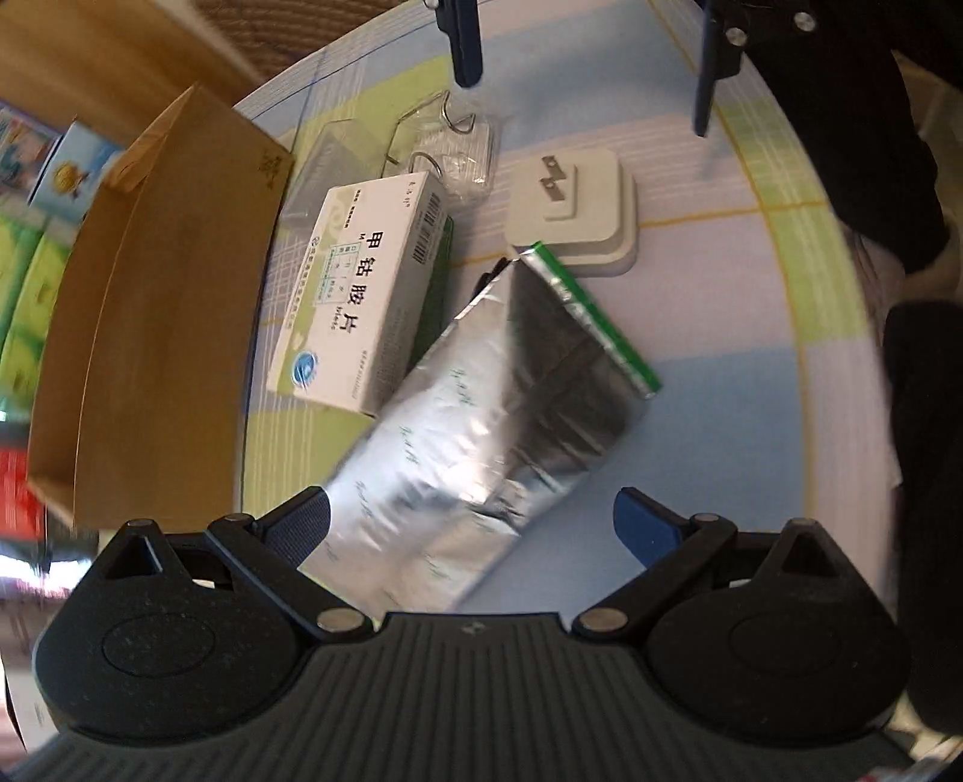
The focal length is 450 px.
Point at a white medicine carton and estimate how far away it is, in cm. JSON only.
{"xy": [362, 289], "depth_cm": 19.9}
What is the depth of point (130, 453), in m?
0.214
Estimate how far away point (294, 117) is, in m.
0.390
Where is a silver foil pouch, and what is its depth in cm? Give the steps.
Location: (482, 415)
Opposite edges: (399, 387), (540, 513)
Size in the image = √((540 - 399)² + (513 - 387)²) = 189 px
Real size ≈ 7.5 cm
Distance from the camera = focal length · real size / size in the image = 450 · 7.5 / 189 = 17.9 cm
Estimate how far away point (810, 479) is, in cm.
14.4
